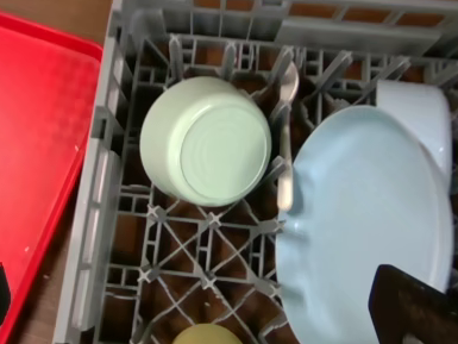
The z-distance from the camera to the light blue plate seen at <368, 219> is 29.0 cm.
Side to side, the width of the cup seen at <206, 133> is about 11.2 cm.
From the viewpoint of this photo, the cup seen at <206, 133> is 31.3 cm away.
